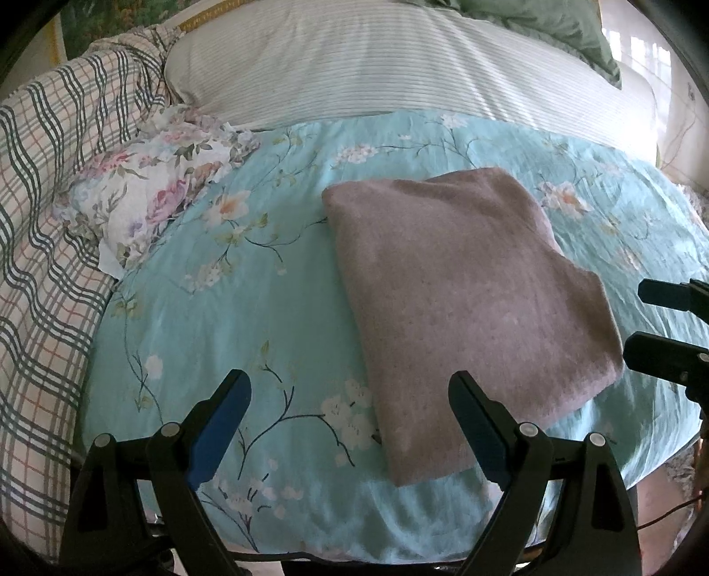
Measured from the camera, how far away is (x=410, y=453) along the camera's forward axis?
15.4 centimetres

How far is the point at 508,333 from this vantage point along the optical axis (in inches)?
7.15

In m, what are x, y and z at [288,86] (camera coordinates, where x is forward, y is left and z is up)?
(0.445, 0.129, 0.452)

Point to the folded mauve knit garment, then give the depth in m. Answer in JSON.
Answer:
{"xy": [465, 301], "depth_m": 0.197}

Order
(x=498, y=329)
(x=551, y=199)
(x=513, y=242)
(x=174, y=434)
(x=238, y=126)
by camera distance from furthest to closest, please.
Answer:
(x=238, y=126) > (x=551, y=199) > (x=513, y=242) > (x=498, y=329) > (x=174, y=434)

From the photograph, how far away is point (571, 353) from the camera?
0.163 m

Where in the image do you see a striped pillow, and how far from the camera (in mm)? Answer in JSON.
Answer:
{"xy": [377, 71], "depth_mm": 413}

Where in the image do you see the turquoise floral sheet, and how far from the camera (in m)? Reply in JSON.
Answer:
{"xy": [248, 283], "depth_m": 0.298}

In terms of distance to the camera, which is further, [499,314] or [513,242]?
[513,242]

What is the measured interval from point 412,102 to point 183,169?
486 millimetres

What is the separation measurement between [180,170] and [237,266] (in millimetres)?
287

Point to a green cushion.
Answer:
(553, 26)

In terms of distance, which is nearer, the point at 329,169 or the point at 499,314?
the point at 499,314

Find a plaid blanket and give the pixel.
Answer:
(48, 212)

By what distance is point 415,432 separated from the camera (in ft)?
0.526

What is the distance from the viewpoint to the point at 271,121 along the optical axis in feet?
1.681

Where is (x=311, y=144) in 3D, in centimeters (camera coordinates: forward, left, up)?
(46.5, 7.2, 29.7)

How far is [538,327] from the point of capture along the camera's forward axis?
18.0 cm

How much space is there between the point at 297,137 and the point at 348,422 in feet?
1.720

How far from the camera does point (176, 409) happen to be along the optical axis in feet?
0.688

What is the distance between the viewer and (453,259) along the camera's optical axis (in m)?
0.221

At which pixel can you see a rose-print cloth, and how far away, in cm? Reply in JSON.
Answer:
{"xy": [146, 204], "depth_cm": 36.3}

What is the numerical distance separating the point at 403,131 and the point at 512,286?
0.400 metres
